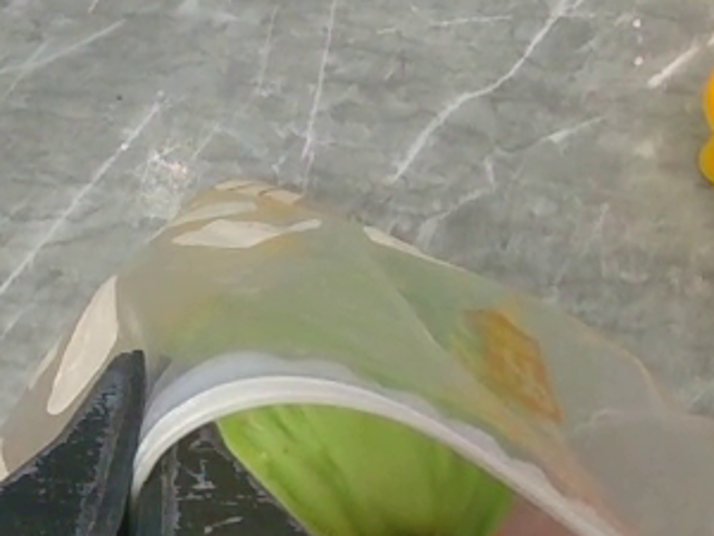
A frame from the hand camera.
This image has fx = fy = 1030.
From the viewpoint of this photo, the spot at pixel (115, 60) is 15.5 inches away.
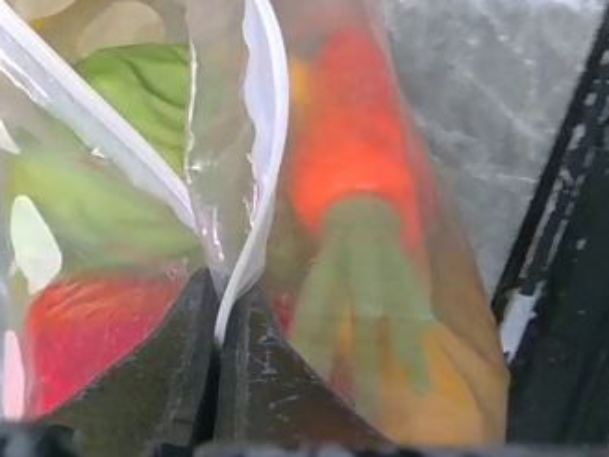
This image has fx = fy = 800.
From the viewpoint of this photo, the spot at pixel (360, 259) is 8.2 inches away.
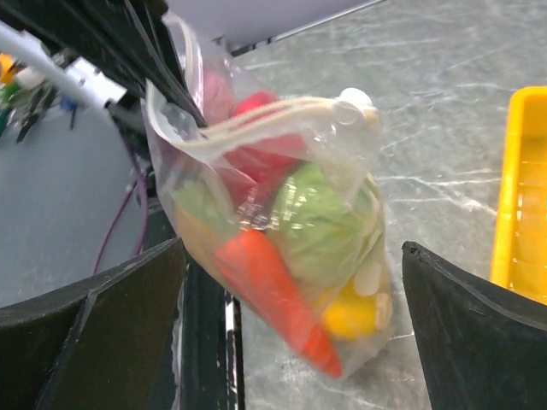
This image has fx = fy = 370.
From the viewpoint of this photo, the spot at pixel (419, 45) is 19.7 inches away.
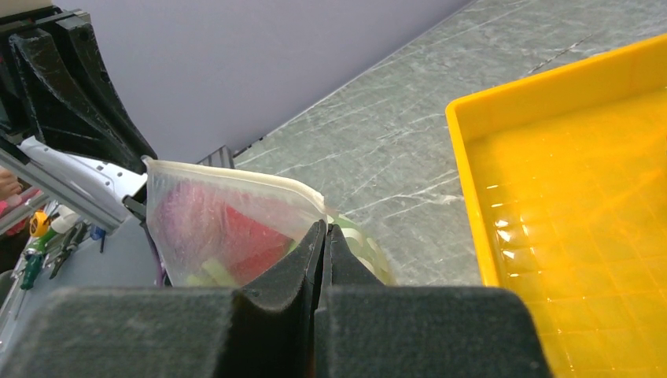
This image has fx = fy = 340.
From the viewpoint of this photo, the spot at pixel (521, 261) is 12.7 inches away.
